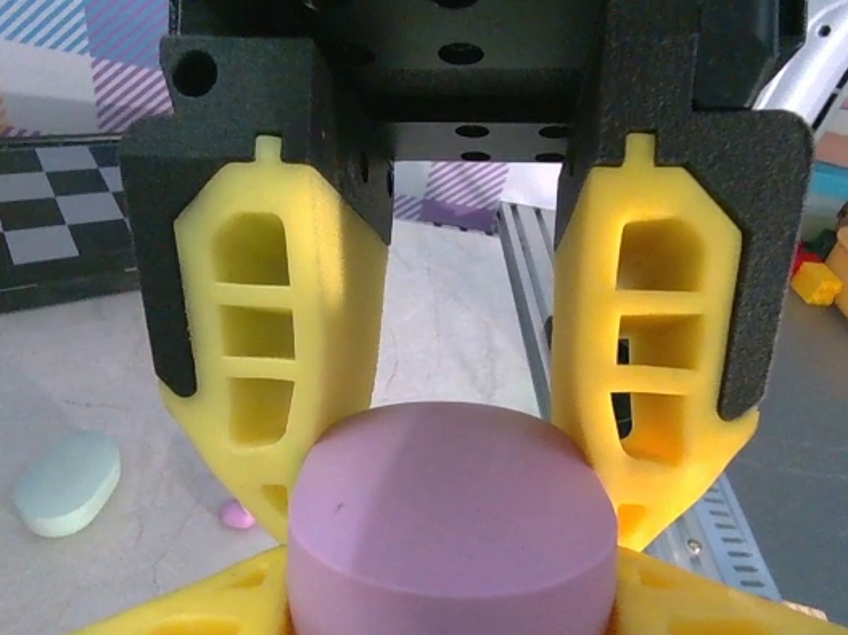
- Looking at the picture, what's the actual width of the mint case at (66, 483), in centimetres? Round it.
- roughly 4 centimetres
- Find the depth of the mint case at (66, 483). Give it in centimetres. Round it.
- roughly 33 centimetres
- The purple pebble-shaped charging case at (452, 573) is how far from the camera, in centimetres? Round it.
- roughly 6 centimetres
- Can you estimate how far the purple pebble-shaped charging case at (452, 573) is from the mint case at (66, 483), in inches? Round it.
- roughly 14 inches
